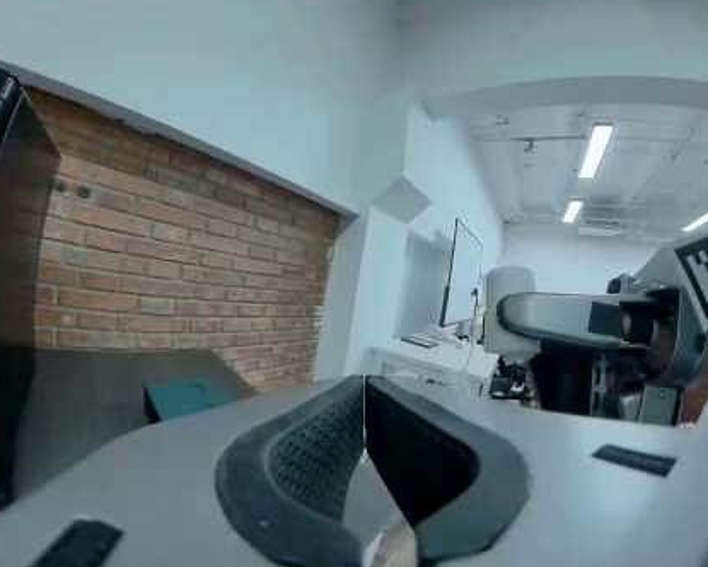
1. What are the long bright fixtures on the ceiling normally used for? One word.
lighting
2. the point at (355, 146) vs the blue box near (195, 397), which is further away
The point at (355, 146).
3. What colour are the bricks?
reddish brown
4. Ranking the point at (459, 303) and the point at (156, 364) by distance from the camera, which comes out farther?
The point at (459, 303).
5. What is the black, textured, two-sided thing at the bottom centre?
gripper fingers
